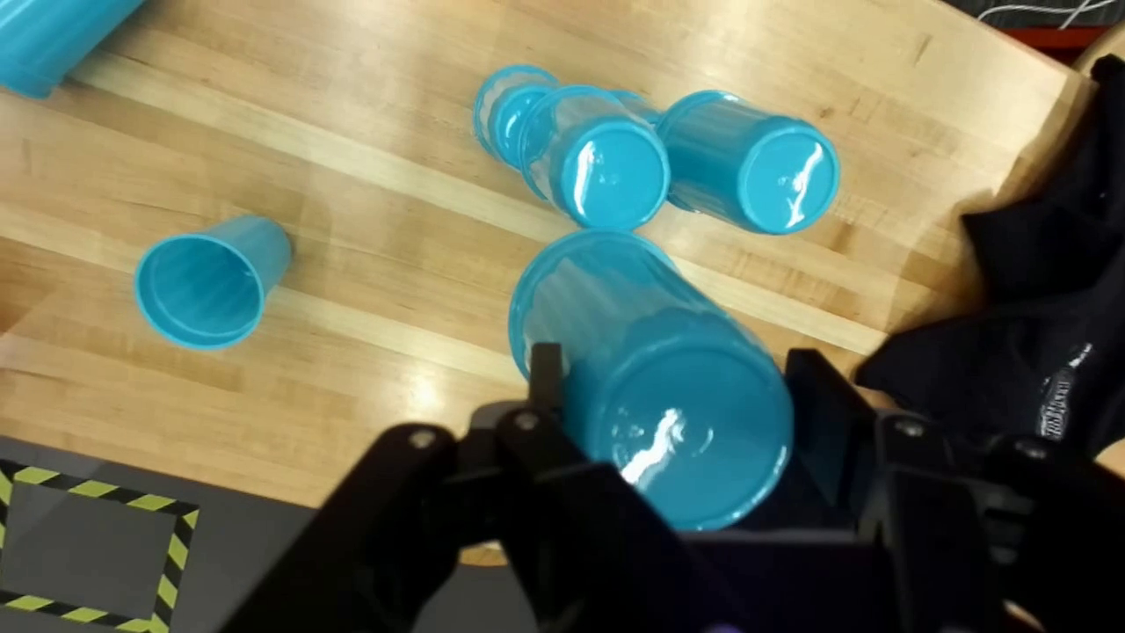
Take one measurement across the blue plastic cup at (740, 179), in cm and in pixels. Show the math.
True span ≈ 5.3 cm
Edge pixels: (727, 220), (762, 113)
Span in pixels = sqrt((762 - 727)^2 + (220 - 113)^2) = 113 px
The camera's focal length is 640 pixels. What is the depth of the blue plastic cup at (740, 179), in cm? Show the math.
Distance = focal length * true span / span in pixels = 640 * 5.3 / 113 = 30.0 cm
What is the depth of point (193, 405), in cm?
54.5
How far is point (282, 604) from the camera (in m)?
0.078
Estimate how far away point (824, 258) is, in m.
0.564
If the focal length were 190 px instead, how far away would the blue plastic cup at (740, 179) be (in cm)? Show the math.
Distance = focal length * true span / span in pixels = 190 * 5.3 / 113 = 8.9 cm
